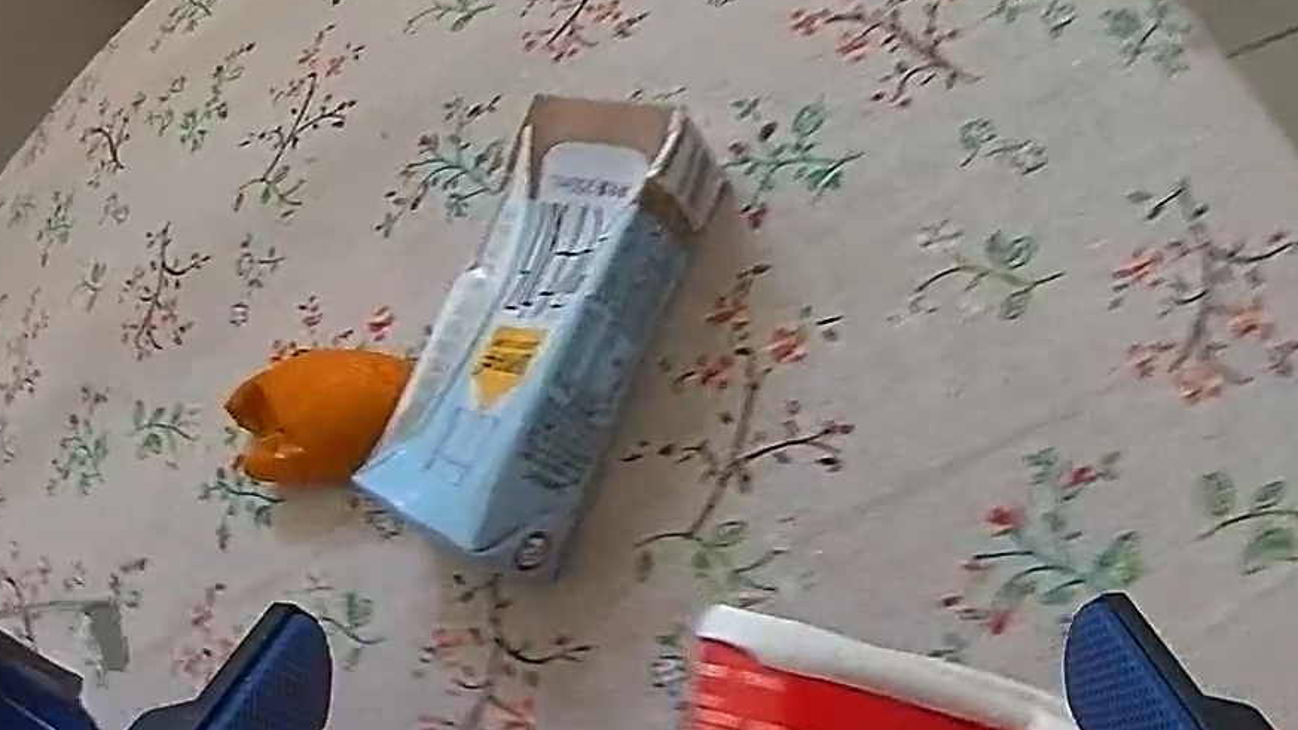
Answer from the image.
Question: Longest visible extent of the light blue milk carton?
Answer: I make the light blue milk carton about 0.118 m.

